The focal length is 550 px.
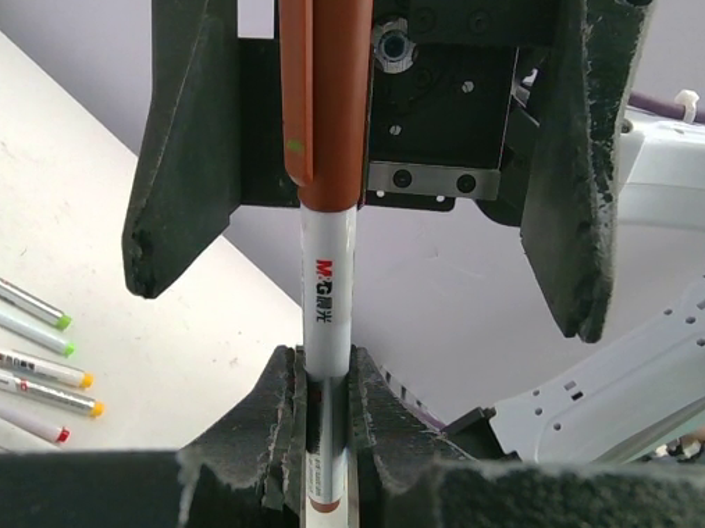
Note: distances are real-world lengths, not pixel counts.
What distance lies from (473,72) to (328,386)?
4.09 inches

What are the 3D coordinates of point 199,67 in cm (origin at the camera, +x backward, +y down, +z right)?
(-12.1, -4.3, -3.4)

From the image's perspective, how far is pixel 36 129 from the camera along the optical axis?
0.543 meters

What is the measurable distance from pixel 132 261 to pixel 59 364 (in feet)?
0.948

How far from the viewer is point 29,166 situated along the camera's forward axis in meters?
0.489

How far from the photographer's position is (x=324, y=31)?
7.3cm

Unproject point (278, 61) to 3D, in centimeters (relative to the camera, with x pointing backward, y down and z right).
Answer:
(-16.0, -5.8, -2.2)

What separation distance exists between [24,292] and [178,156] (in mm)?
314

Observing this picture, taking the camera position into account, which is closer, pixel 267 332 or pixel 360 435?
pixel 360 435

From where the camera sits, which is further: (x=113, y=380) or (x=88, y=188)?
(x=88, y=188)

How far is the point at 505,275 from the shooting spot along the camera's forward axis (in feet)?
2.286

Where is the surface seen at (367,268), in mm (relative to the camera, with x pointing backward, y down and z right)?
(-718, 7, 19)

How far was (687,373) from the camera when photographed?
0.364m

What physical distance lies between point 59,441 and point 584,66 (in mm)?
325

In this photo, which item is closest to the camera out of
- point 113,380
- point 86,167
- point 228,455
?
point 228,455

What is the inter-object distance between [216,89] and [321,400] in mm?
78

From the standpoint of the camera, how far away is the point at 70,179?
0.522 meters

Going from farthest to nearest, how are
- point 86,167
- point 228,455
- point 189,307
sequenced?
point 86,167 > point 189,307 > point 228,455

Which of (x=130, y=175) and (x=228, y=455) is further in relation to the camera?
(x=130, y=175)

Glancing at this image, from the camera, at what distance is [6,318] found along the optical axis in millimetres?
336

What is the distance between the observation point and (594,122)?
4.32 inches

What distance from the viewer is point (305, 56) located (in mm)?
74

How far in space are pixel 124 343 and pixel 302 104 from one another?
15.07 inches
